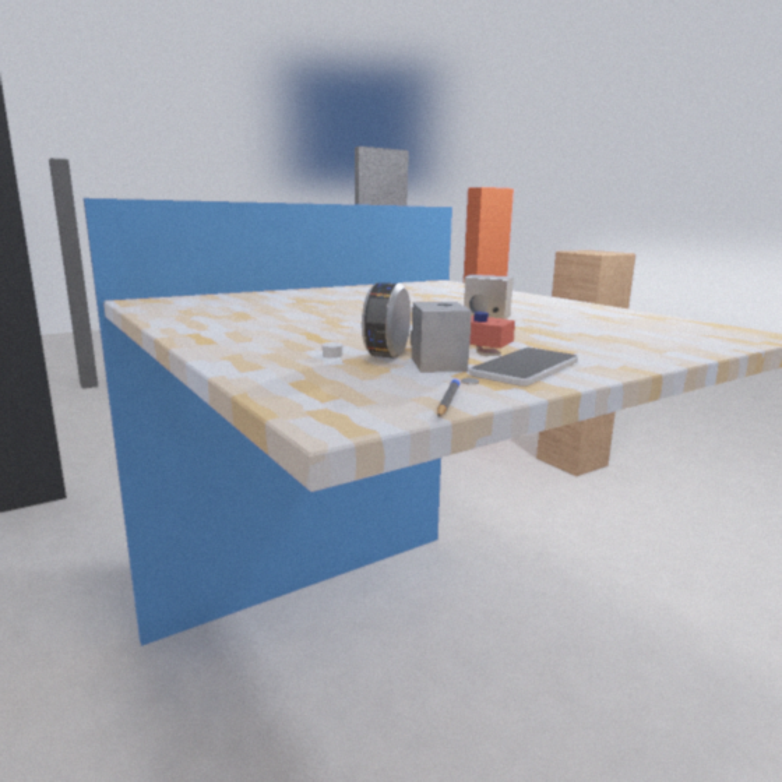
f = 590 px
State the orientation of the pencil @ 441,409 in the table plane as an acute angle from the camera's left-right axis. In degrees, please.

76 deg

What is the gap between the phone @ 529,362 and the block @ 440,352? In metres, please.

0.005 metres

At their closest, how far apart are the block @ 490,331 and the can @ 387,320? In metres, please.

0.076 metres

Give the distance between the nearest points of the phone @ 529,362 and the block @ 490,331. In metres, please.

0.035 metres

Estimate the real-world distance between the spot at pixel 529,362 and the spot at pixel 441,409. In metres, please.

0.197 metres

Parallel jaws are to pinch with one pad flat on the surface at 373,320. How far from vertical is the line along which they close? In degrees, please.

81 deg

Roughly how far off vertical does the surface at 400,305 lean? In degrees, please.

2 deg

